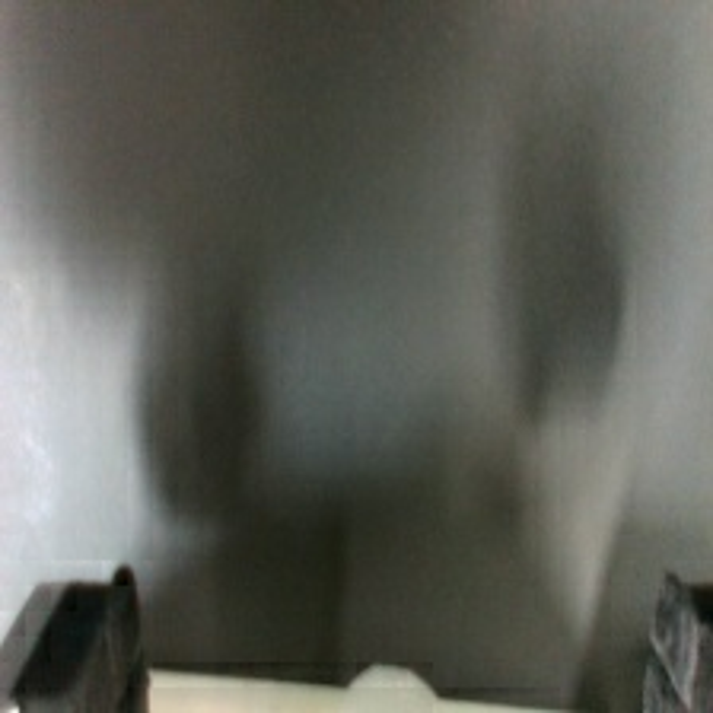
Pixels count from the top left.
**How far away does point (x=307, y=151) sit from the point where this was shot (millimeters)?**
Around 78 mm.

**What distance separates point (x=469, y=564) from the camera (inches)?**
Close to 4.0 in.

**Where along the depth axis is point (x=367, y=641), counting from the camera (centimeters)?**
I'd say 10.7 cm.

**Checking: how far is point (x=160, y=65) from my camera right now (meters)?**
I'd estimate 0.074 m.

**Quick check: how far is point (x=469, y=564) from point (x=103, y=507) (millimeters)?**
About 71 mm apart.

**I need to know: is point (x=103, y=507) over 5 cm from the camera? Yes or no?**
Yes.

